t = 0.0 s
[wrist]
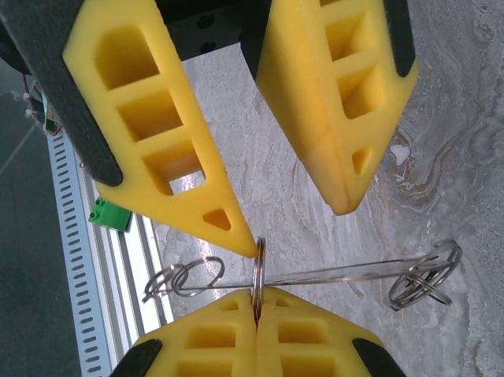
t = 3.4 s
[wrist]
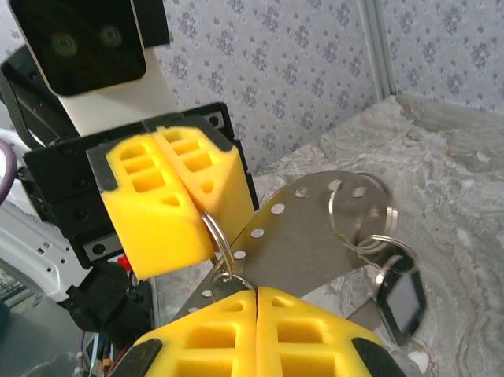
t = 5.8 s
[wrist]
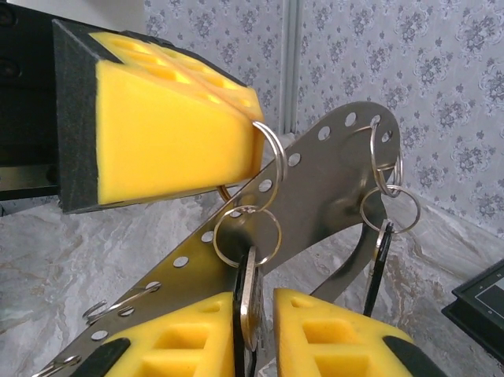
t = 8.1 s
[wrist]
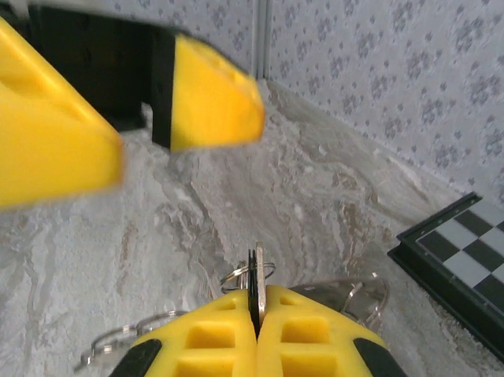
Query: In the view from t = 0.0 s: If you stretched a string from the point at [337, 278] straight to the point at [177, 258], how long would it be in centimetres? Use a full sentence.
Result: The straight-line distance between the point at [337, 278] and the point at [177, 258] is 17.9 cm.
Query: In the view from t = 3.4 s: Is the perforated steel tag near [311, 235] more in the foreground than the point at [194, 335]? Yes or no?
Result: no
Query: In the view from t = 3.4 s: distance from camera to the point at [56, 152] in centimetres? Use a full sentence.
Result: The distance between the lens and the point at [56, 152] is 13.3 cm.
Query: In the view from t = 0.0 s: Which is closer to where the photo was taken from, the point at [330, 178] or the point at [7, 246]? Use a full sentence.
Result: The point at [330, 178] and the point at [7, 246] differ in depth, and the closer of them is the point at [330, 178].
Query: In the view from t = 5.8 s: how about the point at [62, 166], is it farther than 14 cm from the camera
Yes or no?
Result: no
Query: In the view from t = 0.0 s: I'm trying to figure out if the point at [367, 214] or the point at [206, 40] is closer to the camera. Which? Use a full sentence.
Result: Between the point at [367, 214] and the point at [206, 40], the lens is nearest to the point at [206, 40].
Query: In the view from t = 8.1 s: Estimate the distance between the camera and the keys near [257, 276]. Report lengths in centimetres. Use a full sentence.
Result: The keys near [257, 276] have a depth from the camera of 8.1 cm.
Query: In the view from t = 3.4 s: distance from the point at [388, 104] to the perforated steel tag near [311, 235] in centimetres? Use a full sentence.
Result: The estimated distance from the perforated steel tag near [311, 235] to the point at [388, 104] is 75.6 cm.
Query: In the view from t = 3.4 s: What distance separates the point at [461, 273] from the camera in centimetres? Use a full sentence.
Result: The point at [461, 273] has a depth from the camera of 37.2 cm.
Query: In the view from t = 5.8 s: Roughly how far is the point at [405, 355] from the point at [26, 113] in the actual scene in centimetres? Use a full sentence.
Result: The distance from the point at [405, 355] to the point at [26, 113] is 12.8 cm.
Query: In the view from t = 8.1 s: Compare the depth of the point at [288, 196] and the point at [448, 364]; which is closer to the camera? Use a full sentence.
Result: Between the point at [288, 196] and the point at [448, 364], the one closer to the camera is the point at [448, 364].
